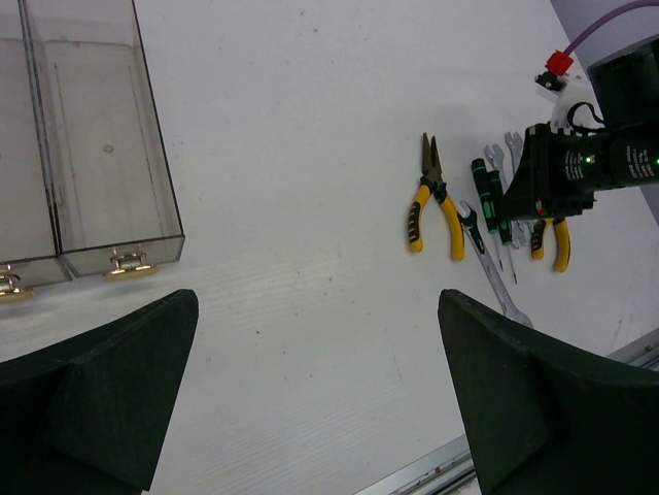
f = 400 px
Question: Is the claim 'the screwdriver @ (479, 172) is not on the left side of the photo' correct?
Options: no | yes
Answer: yes

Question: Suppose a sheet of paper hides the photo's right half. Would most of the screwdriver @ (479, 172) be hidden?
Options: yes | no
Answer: yes

